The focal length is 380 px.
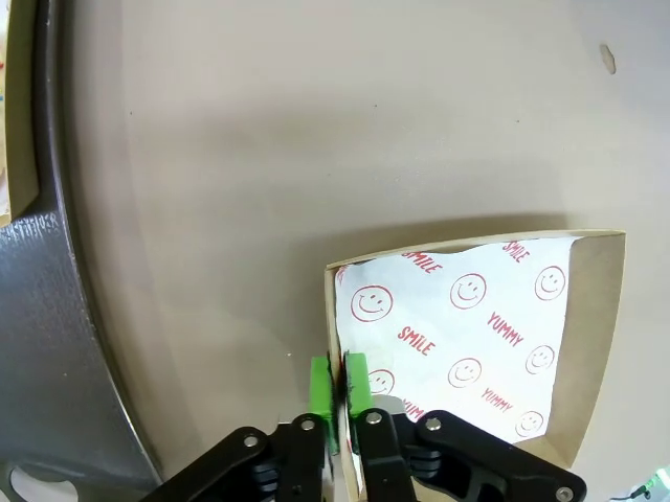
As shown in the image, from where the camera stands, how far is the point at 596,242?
14.7 centimetres

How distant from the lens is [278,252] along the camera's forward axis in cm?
16.0

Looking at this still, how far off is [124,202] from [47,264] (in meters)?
0.058

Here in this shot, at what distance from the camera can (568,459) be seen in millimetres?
165

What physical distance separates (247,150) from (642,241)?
0.703 feet

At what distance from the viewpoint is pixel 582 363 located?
0.158 metres

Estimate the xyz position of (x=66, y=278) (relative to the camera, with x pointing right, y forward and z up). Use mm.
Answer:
(-134, 156, -11)

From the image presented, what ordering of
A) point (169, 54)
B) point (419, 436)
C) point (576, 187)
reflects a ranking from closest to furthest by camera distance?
point (419, 436) → point (169, 54) → point (576, 187)

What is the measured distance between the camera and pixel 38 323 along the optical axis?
163 mm

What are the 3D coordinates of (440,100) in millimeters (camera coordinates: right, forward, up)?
(44, 145, 65)

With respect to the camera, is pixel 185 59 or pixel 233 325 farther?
pixel 233 325

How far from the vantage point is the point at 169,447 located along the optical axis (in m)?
0.189

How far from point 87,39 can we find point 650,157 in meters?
0.296

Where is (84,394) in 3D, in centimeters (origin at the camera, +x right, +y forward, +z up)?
(-14.4, 17.5, -8.0)

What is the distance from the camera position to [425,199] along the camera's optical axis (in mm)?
156

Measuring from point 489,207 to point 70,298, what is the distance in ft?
0.679

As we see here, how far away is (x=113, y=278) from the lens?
0.526 ft

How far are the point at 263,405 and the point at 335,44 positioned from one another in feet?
0.564

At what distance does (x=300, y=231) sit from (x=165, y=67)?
93 millimetres

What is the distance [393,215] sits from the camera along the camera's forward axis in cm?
15.7

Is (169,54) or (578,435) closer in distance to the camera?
(169,54)

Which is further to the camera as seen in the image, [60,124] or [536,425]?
[536,425]

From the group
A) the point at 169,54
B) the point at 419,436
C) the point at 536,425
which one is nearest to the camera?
the point at 419,436
